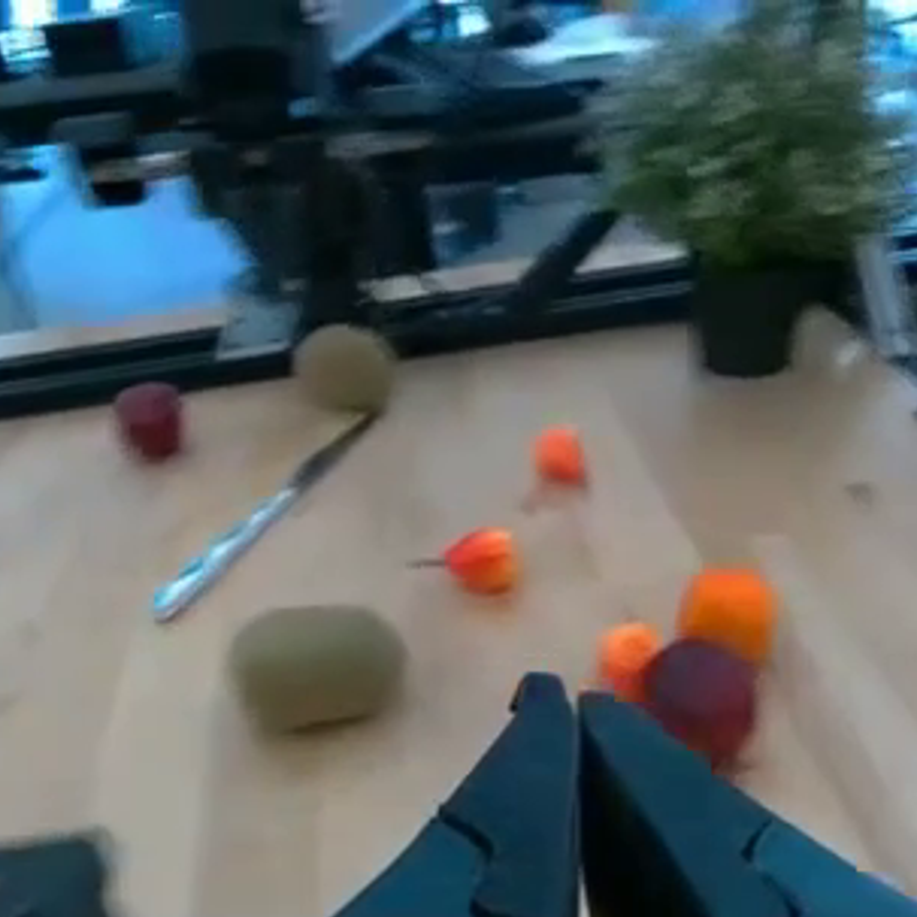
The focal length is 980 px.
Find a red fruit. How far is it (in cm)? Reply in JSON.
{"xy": [700, 682], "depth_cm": 35.0}
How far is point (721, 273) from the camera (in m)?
0.586
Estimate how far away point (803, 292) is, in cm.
60.4
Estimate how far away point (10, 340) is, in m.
0.793
